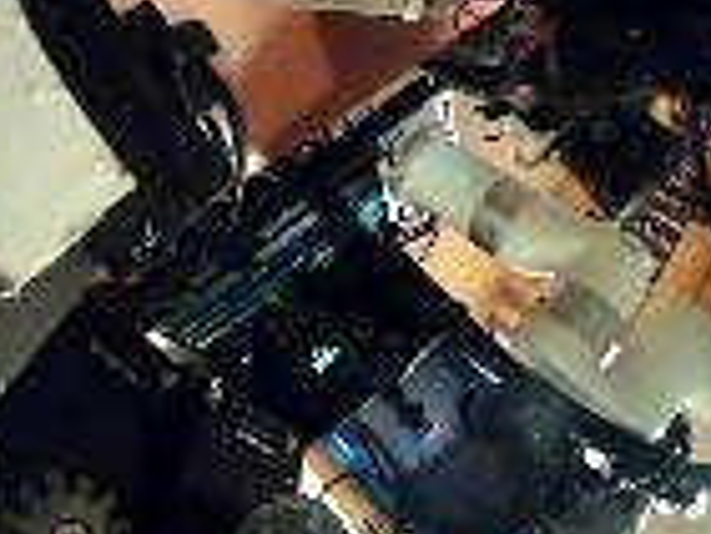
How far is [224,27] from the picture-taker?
17.9 cm

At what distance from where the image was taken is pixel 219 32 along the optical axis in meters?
0.180

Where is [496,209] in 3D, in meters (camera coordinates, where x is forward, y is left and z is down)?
(0.418, -0.157, -0.056)

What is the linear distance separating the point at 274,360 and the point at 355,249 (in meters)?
0.204

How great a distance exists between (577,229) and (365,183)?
0.248m

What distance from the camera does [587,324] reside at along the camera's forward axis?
0.345 metres

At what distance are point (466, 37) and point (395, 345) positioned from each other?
25.30 inches

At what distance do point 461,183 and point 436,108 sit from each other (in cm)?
10.4

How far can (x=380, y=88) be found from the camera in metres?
0.299

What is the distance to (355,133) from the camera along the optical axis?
43.5cm

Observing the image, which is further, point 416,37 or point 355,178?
point 355,178

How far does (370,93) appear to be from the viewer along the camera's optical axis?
0.966 feet

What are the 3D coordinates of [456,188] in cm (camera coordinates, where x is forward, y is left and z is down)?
(44.7, -12.0, -8.7)

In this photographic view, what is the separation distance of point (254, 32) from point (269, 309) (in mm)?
390

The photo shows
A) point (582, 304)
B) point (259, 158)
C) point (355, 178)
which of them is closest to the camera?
point (259, 158)

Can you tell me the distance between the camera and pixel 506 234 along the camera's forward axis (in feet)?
1.355

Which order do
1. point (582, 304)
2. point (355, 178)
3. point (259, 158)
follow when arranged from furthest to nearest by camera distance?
point (355, 178) > point (582, 304) > point (259, 158)

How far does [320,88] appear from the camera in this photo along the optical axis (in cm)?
25.7

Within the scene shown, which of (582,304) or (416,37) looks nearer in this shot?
(416,37)

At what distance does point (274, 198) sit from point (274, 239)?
0.047 meters

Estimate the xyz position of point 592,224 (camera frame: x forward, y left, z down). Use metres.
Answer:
(0.384, -0.253, -0.027)

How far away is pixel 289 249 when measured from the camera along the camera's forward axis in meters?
0.463
